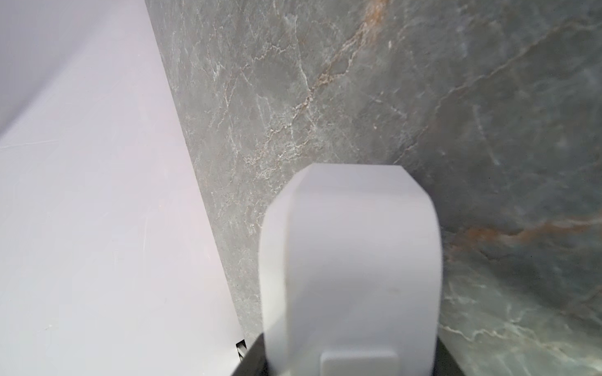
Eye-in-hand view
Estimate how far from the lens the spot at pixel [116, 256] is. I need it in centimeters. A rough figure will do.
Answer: The spot at pixel [116, 256] sits about 48cm away.
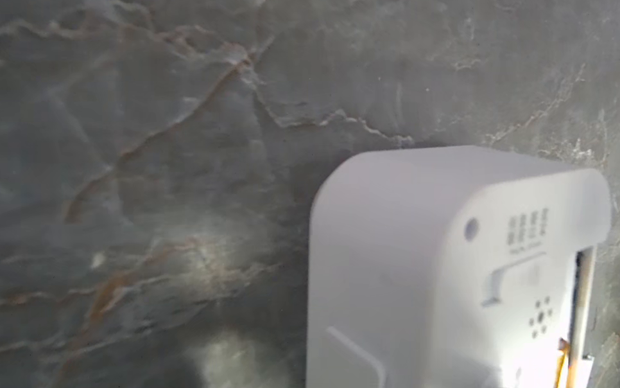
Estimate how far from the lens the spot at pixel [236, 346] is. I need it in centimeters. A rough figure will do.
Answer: The spot at pixel [236, 346] sits about 11cm away.
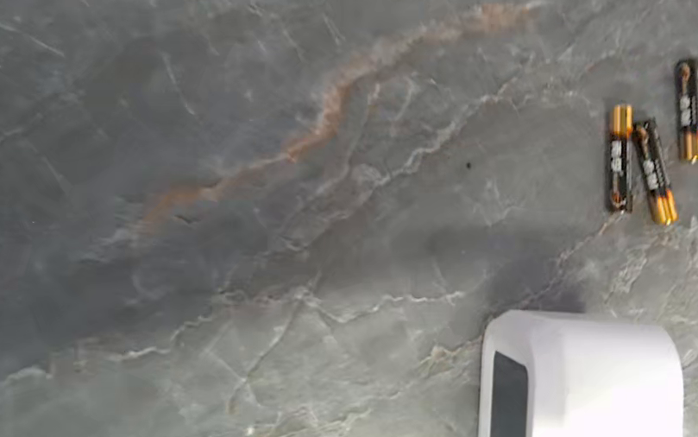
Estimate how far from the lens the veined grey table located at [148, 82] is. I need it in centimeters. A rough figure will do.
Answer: The veined grey table located at [148, 82] sits about 24cm away.
